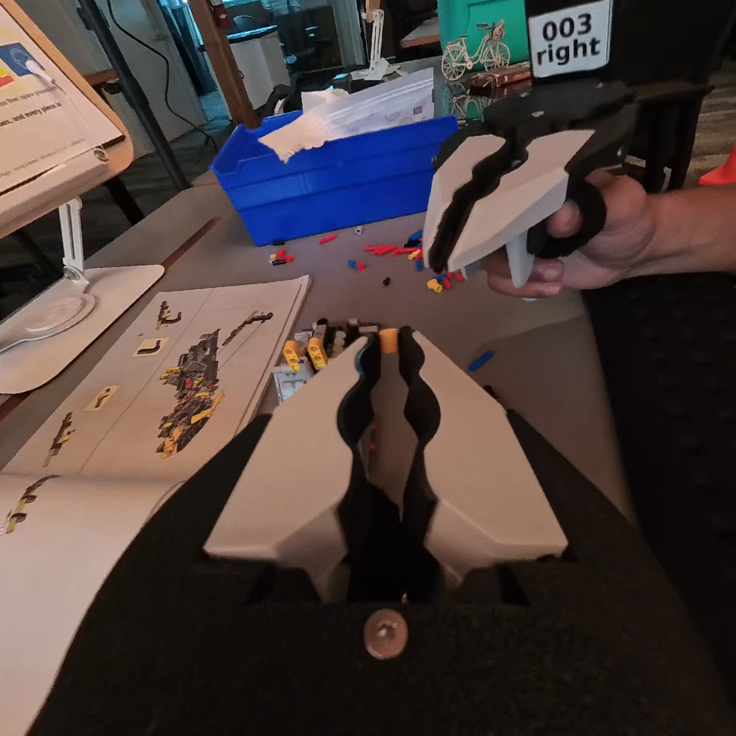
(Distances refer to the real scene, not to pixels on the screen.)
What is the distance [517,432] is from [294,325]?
296 millimetres

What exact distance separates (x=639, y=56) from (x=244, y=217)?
1.113 meters

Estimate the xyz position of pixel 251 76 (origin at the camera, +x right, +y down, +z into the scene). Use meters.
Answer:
(-1.338, -3.396, 4.516)

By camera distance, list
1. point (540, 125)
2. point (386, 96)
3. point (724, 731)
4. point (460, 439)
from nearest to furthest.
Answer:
point (724, 731) → point (460, 439) → point (540, 125) → point (386, 96)

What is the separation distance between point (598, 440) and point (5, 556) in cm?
33.5

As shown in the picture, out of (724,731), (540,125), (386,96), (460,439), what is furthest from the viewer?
(386,96)

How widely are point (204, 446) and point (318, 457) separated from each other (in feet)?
0.707

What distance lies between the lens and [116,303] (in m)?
0.457

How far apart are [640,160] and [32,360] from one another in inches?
52.04

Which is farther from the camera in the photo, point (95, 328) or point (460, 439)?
point (95, 328)

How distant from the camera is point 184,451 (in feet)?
0.881

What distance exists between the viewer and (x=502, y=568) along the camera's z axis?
59mm

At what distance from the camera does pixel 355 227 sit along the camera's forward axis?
0.490 meters

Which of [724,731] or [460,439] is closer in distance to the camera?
[724,731]

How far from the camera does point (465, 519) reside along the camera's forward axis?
0.067 meters

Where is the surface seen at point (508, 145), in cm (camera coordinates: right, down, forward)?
(7.0, -10.8, 17.8)

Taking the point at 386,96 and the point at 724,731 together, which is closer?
the point at 724,731

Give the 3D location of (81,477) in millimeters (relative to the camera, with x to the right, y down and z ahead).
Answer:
(-176, 69, 234)

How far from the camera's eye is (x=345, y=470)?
0.079 meters

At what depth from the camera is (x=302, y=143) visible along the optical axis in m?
0.374

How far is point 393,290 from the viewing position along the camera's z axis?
36.8 centimetres

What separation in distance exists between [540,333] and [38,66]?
0.532m

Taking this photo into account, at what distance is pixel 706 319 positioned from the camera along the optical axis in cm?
23.1
